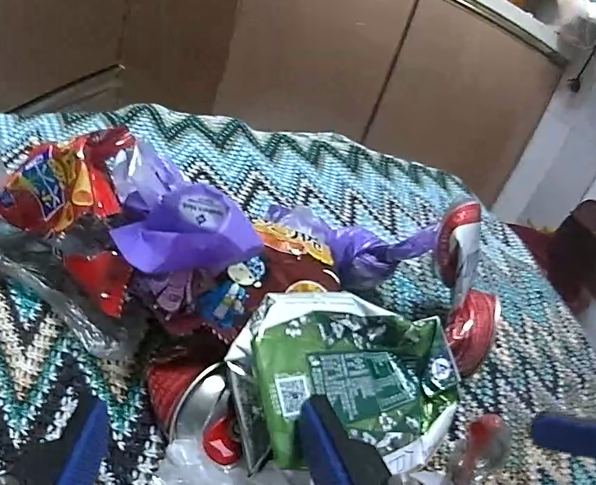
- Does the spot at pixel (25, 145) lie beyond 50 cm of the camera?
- no
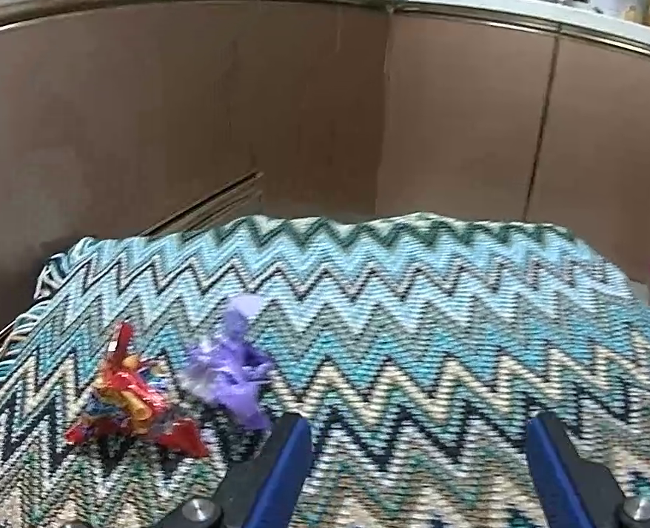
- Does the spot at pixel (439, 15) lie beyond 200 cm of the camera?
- no
